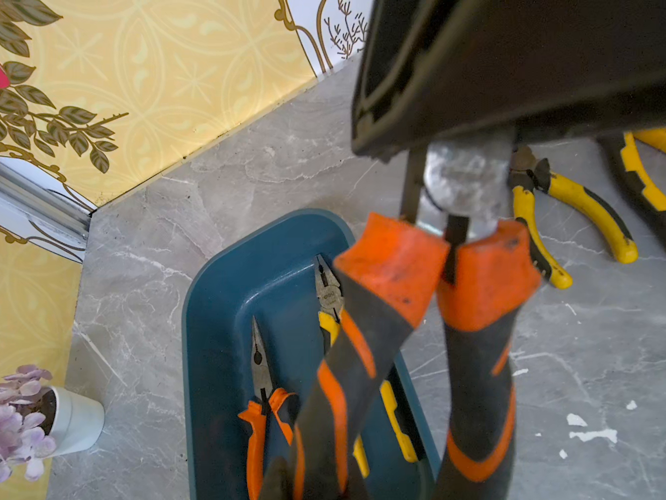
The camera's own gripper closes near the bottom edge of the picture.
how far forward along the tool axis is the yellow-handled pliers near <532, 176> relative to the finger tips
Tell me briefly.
Around 0.212 meters forward.

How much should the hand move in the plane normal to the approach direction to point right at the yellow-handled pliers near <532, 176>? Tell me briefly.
Go 0.181 meters right and 0.042 meters up.

